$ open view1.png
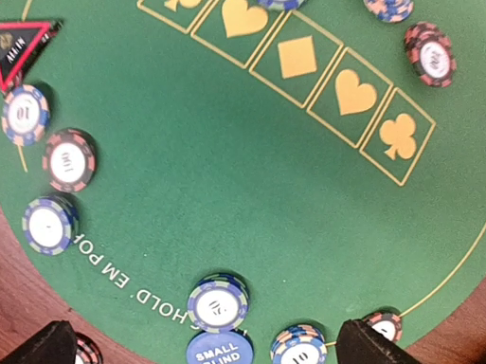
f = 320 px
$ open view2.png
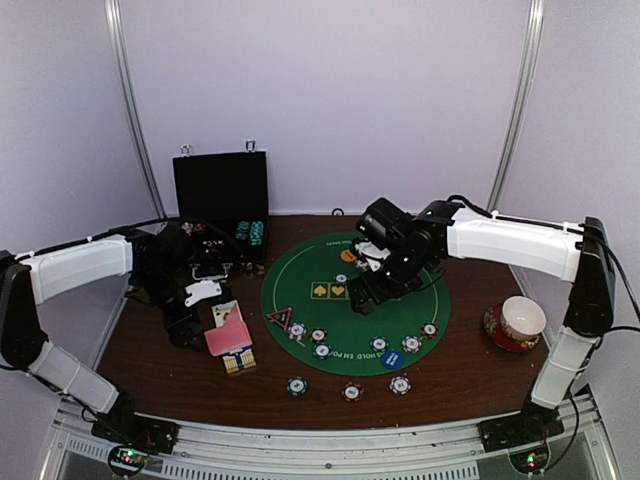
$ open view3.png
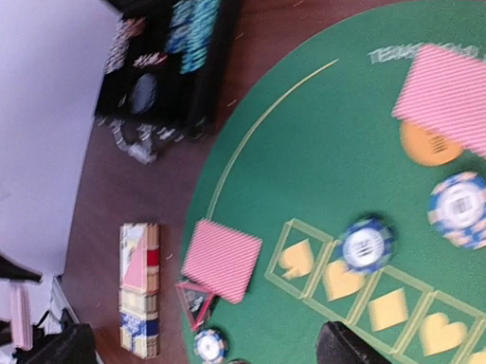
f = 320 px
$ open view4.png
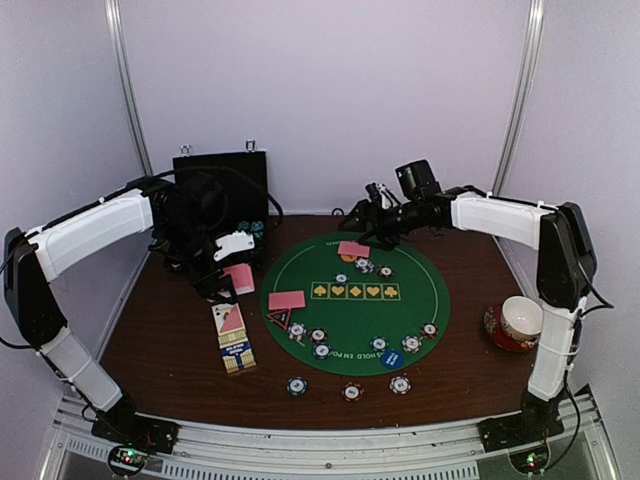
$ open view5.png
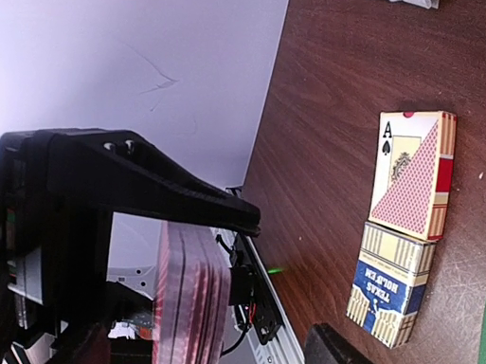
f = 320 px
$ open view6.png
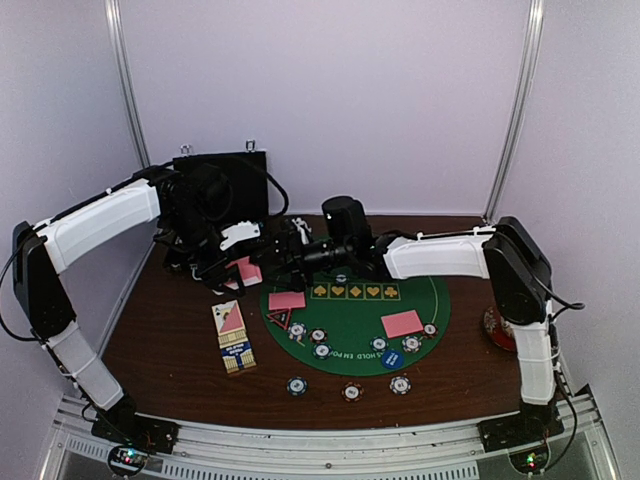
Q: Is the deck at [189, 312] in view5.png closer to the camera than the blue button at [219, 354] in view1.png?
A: yes
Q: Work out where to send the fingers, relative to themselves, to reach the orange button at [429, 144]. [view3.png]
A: right 157 mm, up 31 mm, forward 116 mm
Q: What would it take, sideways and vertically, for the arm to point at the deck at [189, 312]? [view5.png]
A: left 5 mm, up 17 mm
